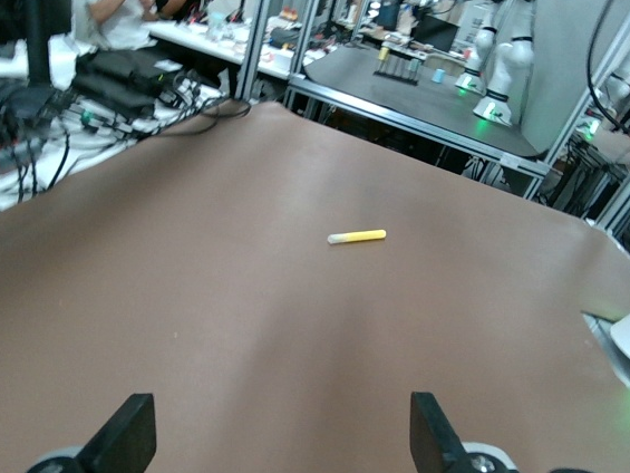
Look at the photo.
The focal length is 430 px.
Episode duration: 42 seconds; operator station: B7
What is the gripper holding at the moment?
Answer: Nothing
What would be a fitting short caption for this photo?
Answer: Yellow stick on a brown table
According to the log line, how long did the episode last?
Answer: The episode lasted 42 seconds.
Which is nearer to us in this shot, the yellow pen at pixel 357,235 or the brown table at pixel 174,301?
Answer: brown table
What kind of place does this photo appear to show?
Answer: It looks like a robotics lab or workshop with desks, cables and robot arms.
